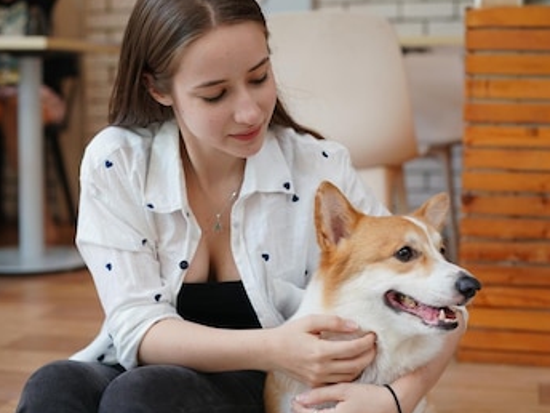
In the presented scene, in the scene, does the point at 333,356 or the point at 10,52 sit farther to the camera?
the point at 10,52

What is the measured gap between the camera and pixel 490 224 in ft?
7.16

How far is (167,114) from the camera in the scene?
1.45 metres

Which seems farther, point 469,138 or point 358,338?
point 469,138

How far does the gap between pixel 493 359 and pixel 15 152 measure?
2904 millimetres

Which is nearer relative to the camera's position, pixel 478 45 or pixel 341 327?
pixel 341 327

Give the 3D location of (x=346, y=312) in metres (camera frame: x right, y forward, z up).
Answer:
(0.10, 1.22, -0.15)

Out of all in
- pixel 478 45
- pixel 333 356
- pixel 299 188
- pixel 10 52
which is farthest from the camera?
pixel 10 52

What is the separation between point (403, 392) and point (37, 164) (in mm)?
2584

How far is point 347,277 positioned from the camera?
48.0 inches

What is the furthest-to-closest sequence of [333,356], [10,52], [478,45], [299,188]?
[10,52] > [478,45] > [299,188] > [333,356]

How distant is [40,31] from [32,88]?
866mm

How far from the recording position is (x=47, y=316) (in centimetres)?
271

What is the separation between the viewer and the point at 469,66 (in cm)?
216

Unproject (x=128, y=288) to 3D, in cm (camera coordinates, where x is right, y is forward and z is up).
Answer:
(-22, 129, -12)

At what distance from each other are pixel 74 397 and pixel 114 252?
8.9 inches

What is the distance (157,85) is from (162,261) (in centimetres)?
28

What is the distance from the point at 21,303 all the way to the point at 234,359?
185 cm

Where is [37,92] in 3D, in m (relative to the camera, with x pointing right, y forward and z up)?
(-0.95, 3.48, 0.46)

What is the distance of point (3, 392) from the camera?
199cm

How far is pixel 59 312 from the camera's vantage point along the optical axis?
2.75 m

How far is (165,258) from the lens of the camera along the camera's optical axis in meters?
1.38

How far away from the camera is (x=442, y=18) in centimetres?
445
